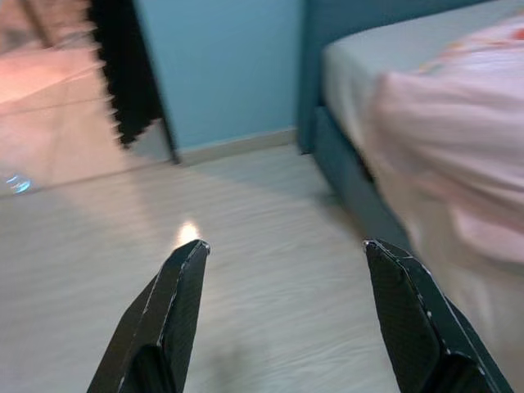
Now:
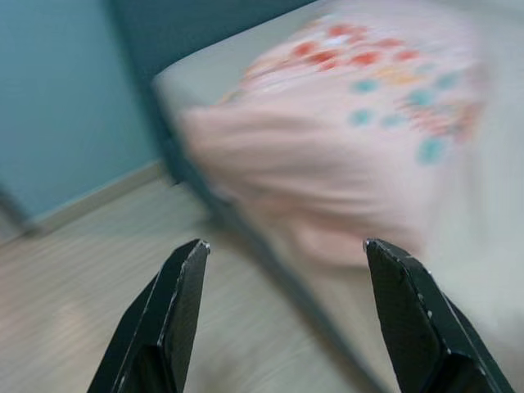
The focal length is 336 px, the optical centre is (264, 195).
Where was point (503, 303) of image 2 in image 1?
out of view
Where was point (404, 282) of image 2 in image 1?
on the gripper
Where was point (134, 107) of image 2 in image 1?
[293, 72]
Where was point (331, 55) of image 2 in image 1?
out of view
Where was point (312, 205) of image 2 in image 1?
[489, 190]
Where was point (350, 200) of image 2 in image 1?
out of view
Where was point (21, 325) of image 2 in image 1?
[154, 232]
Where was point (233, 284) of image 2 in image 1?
[338, 259]
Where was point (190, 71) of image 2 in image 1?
[362, 46]
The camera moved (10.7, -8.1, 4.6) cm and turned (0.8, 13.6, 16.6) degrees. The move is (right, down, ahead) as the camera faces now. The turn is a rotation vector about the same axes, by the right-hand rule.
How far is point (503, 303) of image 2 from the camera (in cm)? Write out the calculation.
Match in image 1: out of view, so can't triangulate
Depth: about 37.9 cm
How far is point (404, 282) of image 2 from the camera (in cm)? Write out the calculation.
Match in image 1: it moves with the camera, so can't triangulate
Depth: about 8.2 cm
